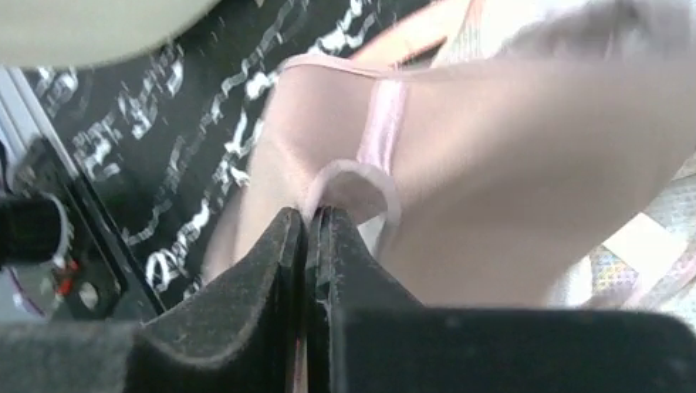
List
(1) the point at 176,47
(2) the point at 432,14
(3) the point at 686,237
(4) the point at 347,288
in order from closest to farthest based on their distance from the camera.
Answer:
(4) the point at 347,288
(3) the point at 686,237
(2) the point at 432,14
(1) the point at 176,47

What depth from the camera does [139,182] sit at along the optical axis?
1.657 feet

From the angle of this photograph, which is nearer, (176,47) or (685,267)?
(685,267)

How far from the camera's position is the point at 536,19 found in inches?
11.87

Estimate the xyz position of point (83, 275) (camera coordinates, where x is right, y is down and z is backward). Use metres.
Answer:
(-0.230, 0.068, -0.538)

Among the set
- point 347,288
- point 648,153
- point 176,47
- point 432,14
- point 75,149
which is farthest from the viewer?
point 75,149

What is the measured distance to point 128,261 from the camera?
512 mm

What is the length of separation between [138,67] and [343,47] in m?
0.210

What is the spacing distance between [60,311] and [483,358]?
0.595 m

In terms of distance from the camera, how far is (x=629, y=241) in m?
0.286

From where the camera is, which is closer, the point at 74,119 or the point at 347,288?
the point at 347,288

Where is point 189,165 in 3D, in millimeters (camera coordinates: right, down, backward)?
(-122, -25, -472)

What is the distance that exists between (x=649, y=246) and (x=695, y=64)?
8.4 centimetres

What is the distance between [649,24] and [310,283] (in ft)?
0.779

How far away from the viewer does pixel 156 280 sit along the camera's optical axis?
49.0 cm

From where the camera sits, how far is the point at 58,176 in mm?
567

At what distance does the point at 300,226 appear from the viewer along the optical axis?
0.127 m

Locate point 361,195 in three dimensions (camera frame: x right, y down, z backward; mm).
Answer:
(3, -1, -154)

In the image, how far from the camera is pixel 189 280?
1.537ft

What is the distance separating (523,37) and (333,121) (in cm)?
17.5

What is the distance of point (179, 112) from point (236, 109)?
6.3cm

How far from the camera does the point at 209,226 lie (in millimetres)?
458
